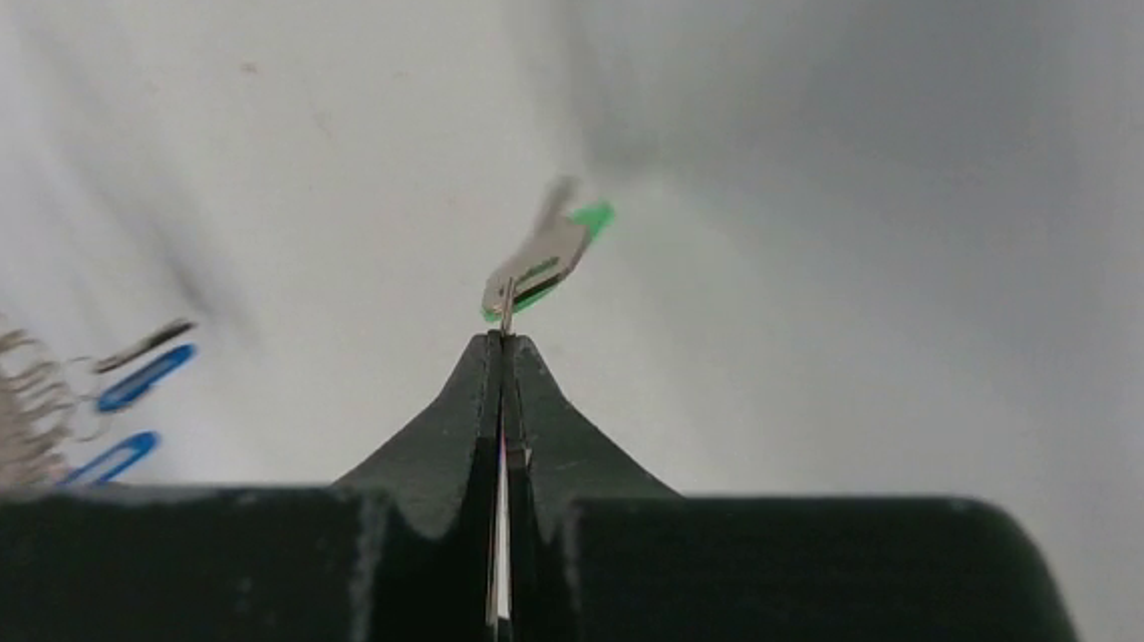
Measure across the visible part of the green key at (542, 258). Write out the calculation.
Physical size: about 1.7 cm
Endpoints: (520, 242), (566, 275)
Size in pixels = sqrt((566 - 520)^2 + (275 - 242)^2) = 57 px
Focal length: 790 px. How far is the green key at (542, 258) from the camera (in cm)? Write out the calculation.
Distance from the camera = focal length * physical size / size in pixels = 790 * 1.7 / 57 = 23.6 cm
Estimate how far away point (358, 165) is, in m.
0.259
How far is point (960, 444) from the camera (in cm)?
17.5
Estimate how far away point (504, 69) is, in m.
0.205
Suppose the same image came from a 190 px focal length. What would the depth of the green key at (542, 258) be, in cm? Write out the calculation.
Distance from the camera = focal length * physical size / size in pixels = 190 * 1.7 / 57 = 5.7 cm
